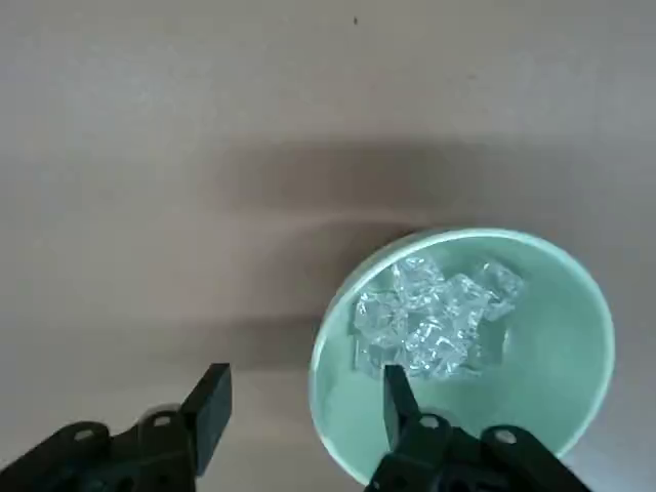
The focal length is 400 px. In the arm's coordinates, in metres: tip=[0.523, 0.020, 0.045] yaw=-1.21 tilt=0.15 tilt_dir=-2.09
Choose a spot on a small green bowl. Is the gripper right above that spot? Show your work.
Small green bowl: at (554, 349)
Going straight down, the gripper lands at: (308, 380)
Error right in the image ≈ 0.106 m
Error up in the image ≈ 0.005 m
Image right, in the arm's axes = (cos(yaw), sin(yaw)) = (cos(-1.21), sin(-1.21)) = (0.353, -0.936)
Image up, in the arm's axes = (-sin(yaw), cos(yaw)) = (0.936, 0.353)
Move = error right × image right + error up × image up = 0.106 × (0.353, -0.936) + 0.005 × (0.936, 0.353) = (0.042, -0.097) m
Target = tip + move = (0.523, 0.020) + (0.042, -0.097) = (0.565, -0.077) m
Length of the move = √(0.042² + (-0.097)²) = 0.106 m
Lined up (within 0.02 m)? 0.106 ≥ 0.02, so no
